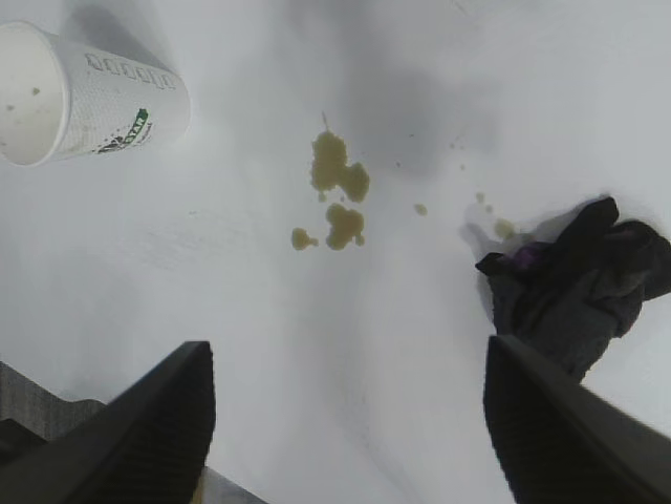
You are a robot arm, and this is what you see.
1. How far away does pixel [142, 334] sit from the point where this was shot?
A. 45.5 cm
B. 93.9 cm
A
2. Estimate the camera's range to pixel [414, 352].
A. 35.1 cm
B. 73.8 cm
A
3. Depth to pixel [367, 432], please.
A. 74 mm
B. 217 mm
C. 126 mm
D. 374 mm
D
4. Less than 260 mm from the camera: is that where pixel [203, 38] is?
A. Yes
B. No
B
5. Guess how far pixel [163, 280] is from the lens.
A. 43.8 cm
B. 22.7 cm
A
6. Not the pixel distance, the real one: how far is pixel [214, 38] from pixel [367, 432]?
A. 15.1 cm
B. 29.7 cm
B
